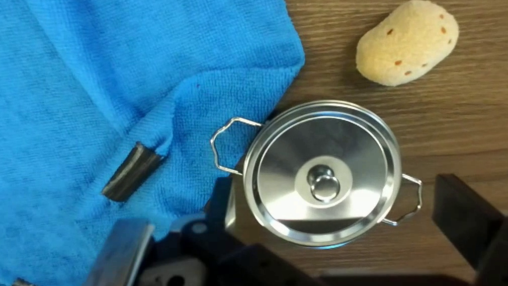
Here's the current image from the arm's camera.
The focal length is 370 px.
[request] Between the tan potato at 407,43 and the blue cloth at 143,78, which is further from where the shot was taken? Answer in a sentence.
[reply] Of the blue cloth at 143,78 and the tan potato at 407,43, the camera is farther from the blue cloth.
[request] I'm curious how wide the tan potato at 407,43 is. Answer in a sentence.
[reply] Width-wise, the tan potato at 407,43 comes in at 39 mm.
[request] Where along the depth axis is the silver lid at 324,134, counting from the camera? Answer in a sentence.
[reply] The silver lid at 324,134 sits 226 mm from the camera.
